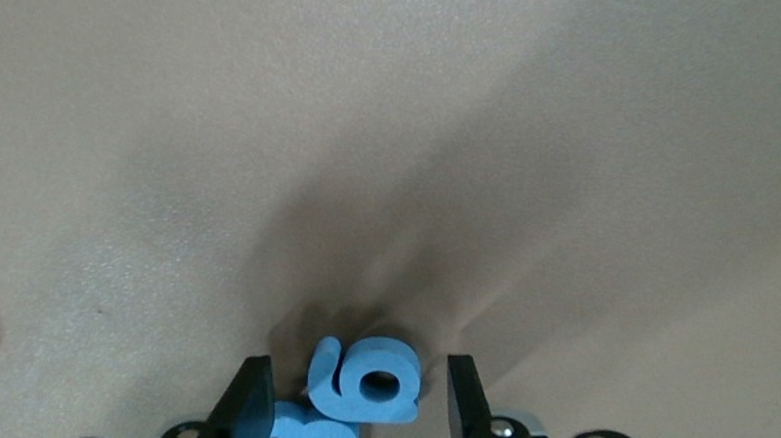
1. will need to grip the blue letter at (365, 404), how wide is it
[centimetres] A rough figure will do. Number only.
3
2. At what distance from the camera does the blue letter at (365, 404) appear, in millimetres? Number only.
153
